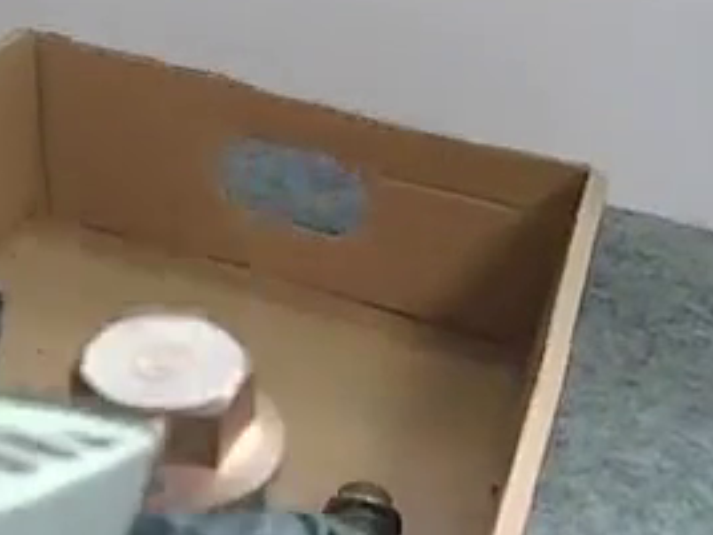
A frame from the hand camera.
Give the depth of the point at (x=408, y=533) relative to the camera. Give it in meters.

Estimated at 0.31 meters.

How far does the point at (x=493, y=416) lie from the point of view of this shot? Give it in meters.

0.36 meters.

For this image, determine the depth of the point at (x=99, y=219). Give it in meters.

It's 0.41 meters away.

